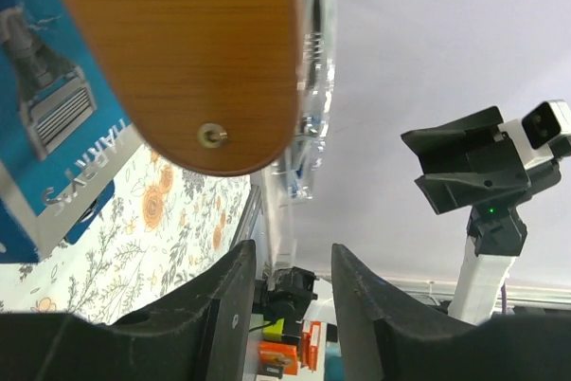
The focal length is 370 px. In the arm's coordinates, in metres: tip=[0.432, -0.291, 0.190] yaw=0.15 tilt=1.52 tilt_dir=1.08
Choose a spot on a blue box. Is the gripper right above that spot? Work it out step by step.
Blue box: pixel (68, 136)
Going straight down, the gripper lands at: (53, 245)
Error right in the picture ~ 0.010 m
Error up in the picture ~ 0.050 m
Picture right, in the arm's axes = (cos(yaw), sin(yaw)) = (cos(0.15), sin(0.15)) = (0.989, 0.149)
Picture up, in the arm's axes = (-sin(yaw), cos(yaw)) = (-0.149, 0.989)
Move = error right * picture right + error up * picture up = 0.010 * (0.989, 0.149) + 0.050 * (-0.149, 0.989) = (0.002, 0.051) m
Goal = tip + move = (0.432, -0.291) + (0.002, 0.051) = (0.434, -0.240) m
Distance to move = sqrt(0.002**2 + 0.051**2) = 0.051 m
Lined up (within 0.02 m)? 0.051 >= 0.02, so no
